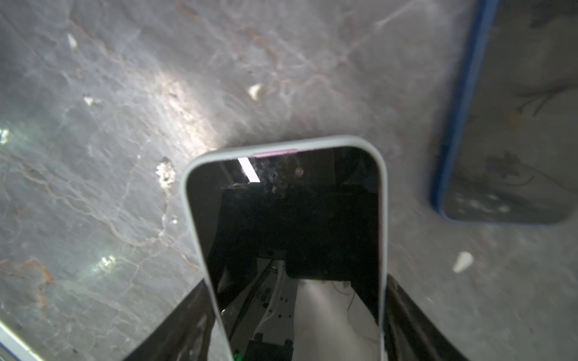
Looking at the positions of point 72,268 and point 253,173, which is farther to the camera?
point 72,268

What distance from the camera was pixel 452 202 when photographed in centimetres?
9.5

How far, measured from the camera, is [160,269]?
104 mm

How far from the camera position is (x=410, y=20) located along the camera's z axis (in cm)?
8.2

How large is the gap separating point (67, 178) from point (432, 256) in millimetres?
181

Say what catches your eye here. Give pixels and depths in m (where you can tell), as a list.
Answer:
- pale phone case [312, 143]
- counter [125, 125]: 0.086 m

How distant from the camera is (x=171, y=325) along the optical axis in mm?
67

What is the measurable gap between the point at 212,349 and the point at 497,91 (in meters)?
0.186

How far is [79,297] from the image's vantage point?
0.345ft

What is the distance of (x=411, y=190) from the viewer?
0.101m

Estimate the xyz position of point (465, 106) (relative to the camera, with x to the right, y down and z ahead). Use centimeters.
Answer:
(7.0, -2.6, 8.4)

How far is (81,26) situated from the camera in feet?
0.252

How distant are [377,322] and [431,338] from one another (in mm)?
24

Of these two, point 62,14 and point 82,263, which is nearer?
point 62,14

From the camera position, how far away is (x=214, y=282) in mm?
83

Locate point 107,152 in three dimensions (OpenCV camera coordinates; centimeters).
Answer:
(-8.2, -0.8, 8.8)

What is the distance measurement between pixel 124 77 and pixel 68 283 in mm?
102
